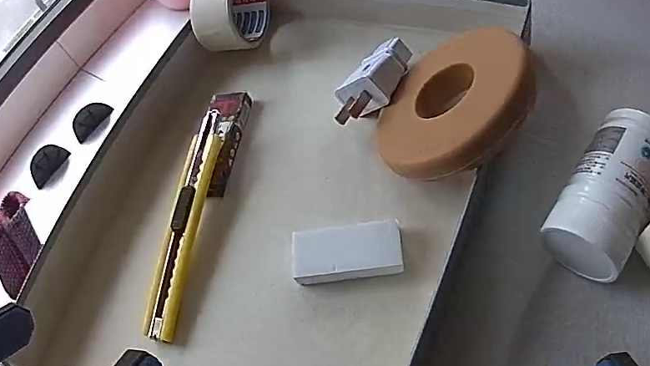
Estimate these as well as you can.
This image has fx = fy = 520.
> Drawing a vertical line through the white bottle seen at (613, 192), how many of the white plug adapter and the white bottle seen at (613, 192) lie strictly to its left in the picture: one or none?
one
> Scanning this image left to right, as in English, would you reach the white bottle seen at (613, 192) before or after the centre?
after
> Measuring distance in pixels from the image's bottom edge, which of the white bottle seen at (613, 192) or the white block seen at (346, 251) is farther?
the white bottle
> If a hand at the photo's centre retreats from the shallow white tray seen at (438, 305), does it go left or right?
left
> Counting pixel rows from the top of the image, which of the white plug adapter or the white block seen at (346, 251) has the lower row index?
the white plug adapter
